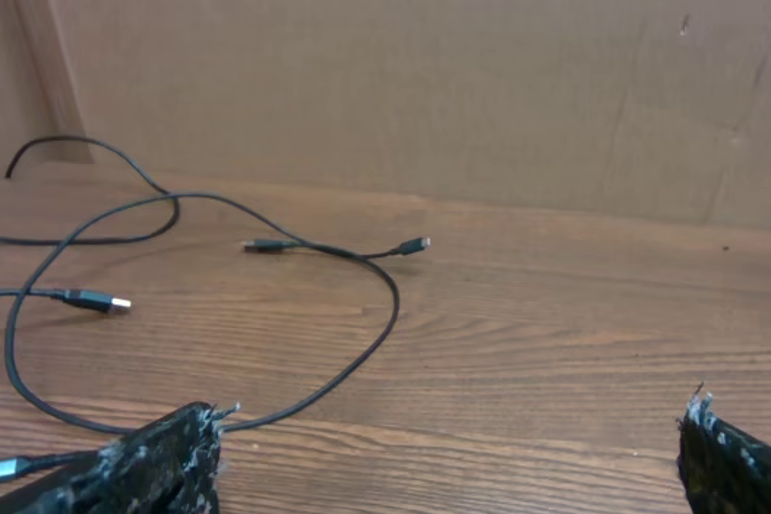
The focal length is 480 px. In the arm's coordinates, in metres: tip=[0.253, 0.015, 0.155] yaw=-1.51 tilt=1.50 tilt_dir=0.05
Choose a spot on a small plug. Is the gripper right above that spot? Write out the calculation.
Small plug: pixel (101, 302)
Spot straight below the gripper: below the image
Offset right in the image: about -0.254 m
Offset up in the image: about 0.227 m
Image right, in the arm's axes = (cos(yaw), sin(yaw)) = (cos(-1.51), sin(-1.51)) = (0.061, -0.998)
Image up, in the arm's axes = (-sin(yaw), cos(yaw)) = (0.998, 0.061)
Move = offset right * image right + offset up * image up = -0.254 * (0.061, -0.998) + 0.227 * (0.998, 0.061) = (0.211, 0.267) m
Target = tip + move = (0.253, 0.015) + (0.211, 0.267) = (0.464, 0.282) m
Distance to move = sqrt(0.211^2 + 0.267^2) = 0.340 m
Lined up (within 0.02 m)? 0.340 >= 0.02, so no
